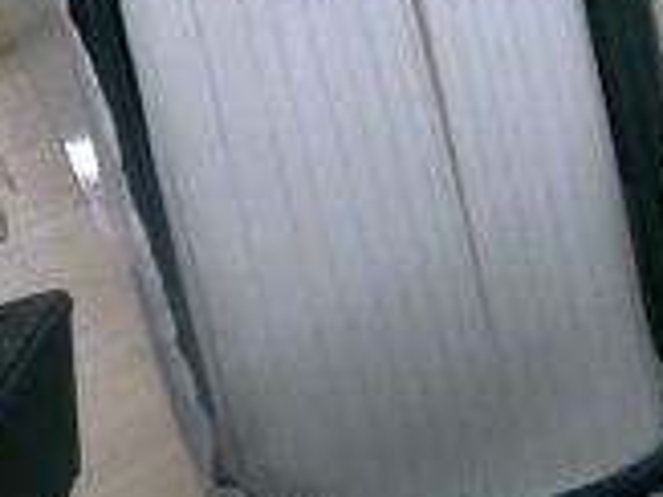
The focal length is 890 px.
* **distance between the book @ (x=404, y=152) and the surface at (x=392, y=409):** 2.1 cm
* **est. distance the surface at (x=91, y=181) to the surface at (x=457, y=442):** 21.4 cm
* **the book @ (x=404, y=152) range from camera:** 7.3 cm
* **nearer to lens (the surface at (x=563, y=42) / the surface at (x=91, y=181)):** the surface at (x=563, y=42)
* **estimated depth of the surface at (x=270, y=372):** 6.9 cm
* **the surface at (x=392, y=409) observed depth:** 7.1 cm
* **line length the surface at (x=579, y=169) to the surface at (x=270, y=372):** 3.0 cm
